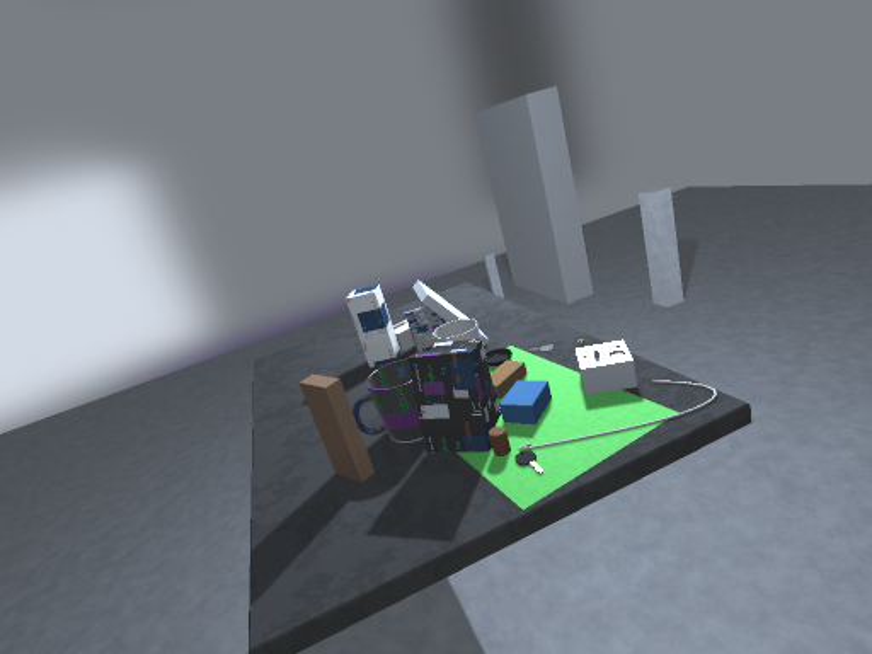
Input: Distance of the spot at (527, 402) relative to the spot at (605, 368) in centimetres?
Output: 12 cm
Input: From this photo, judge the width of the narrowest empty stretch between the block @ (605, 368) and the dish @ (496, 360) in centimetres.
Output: 13 cm
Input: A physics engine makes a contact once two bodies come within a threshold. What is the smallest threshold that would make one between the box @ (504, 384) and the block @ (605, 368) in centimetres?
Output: 8 cm
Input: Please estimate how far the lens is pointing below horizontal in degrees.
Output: 19°
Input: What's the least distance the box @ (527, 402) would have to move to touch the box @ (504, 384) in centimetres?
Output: 3 cm
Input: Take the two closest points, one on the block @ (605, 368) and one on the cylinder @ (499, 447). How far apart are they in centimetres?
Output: 15 cm
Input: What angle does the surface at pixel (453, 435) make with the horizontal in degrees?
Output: 77°
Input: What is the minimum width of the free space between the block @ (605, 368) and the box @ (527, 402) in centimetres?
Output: 5 cm
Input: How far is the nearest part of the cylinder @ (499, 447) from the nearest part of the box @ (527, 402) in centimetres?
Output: 5 cm
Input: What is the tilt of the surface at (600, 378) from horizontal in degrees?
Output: 90°
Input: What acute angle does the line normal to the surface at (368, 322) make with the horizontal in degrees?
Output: 0°
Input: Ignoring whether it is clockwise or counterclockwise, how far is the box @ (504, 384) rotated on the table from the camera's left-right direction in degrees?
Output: 48°
